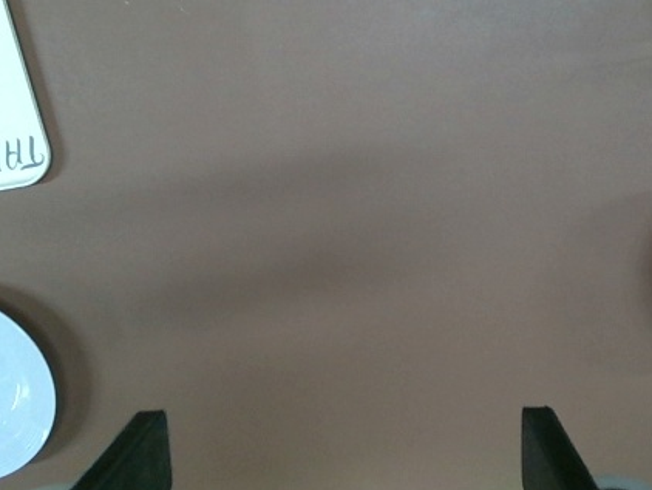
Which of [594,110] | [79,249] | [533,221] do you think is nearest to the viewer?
[594,110]

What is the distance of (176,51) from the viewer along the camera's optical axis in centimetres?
57.8

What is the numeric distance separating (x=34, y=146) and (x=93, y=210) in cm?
8.4

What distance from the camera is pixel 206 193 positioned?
61.7cm

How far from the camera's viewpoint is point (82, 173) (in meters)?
0.625

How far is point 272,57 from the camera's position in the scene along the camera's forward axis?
569mm

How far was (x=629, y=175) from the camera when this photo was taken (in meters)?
0.563

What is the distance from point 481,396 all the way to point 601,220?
0.751 ft

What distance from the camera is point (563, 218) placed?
58.3cm

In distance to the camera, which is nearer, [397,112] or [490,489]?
[397,112]

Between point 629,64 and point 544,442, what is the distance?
517mm

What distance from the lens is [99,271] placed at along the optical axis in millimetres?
654

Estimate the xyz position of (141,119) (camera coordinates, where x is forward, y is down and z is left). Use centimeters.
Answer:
(60.1, -12.4, 18.1)

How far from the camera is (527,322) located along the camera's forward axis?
619 mm

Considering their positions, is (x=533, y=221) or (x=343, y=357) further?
(x=343, y=357)

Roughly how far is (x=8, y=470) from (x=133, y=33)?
48.2 centimetres

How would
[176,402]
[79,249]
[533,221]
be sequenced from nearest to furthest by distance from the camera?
1. [533,221]
2. [79,249]
3. [176,402]

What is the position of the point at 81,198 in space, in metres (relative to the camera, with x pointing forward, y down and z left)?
(0.633, -0.049, 0.248)

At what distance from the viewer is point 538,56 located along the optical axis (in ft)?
1.771

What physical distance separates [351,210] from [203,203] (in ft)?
0.494

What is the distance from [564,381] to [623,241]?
6.46 inches

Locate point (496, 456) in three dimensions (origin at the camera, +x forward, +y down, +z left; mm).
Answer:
(668, 236, -191)

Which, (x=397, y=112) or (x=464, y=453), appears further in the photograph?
(x=464, y=453)
